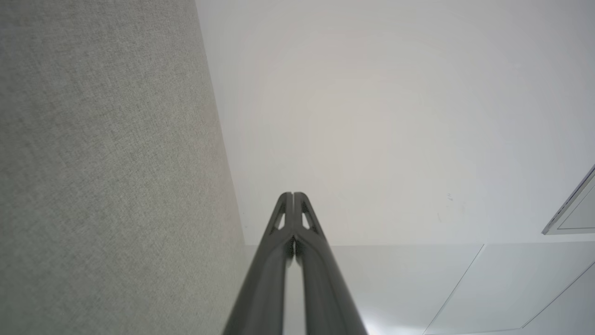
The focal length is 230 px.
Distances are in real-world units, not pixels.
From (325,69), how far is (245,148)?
11.60 inches

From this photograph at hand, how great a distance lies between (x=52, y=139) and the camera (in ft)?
0.400

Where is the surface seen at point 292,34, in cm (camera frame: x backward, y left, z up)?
(-47.4, 1.1, 26.2)

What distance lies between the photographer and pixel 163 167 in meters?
0.220

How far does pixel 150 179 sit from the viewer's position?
0.661 feet

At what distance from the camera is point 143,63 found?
198 millimetres

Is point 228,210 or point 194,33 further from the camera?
point 228,210

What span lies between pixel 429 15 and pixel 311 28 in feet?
0.737

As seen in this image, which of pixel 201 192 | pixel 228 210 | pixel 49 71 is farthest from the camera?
pixel 228 210

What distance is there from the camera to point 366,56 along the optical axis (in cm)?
47.5

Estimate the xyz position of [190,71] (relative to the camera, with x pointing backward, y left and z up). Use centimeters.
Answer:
(-28.6, 13.6, 11.2)

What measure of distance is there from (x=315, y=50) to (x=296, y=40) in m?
0.044

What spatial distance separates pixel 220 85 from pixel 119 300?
1.542ft

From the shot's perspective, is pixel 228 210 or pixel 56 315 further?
pixel 228 210

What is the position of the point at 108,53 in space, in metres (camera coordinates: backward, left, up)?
(-0.159, 0.138, 0.077)

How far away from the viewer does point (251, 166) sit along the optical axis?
0.662 metres

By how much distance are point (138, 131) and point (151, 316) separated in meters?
0.168

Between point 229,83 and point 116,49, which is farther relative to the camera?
point 229,83

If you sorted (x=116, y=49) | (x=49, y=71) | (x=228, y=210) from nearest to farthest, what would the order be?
(x=49, y=71), (x=116, y=49), (x=228, y=210)

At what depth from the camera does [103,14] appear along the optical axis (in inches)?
6.09

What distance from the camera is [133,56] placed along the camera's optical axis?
18.5 cm

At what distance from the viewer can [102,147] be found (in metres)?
0.154

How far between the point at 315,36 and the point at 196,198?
39.5 cm
